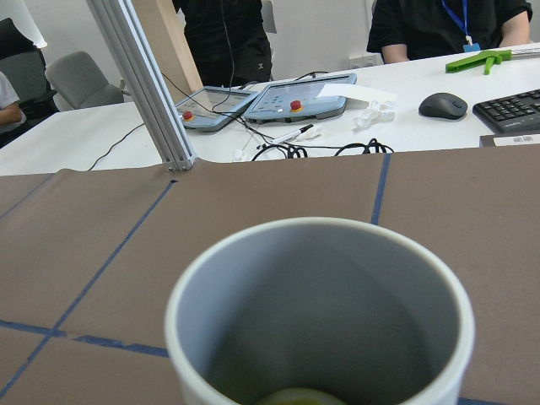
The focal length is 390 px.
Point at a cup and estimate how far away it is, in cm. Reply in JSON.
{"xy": [315, 324], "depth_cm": 18.5}
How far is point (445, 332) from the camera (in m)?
0.133
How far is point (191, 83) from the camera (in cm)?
140.9
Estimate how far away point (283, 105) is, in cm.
110.3
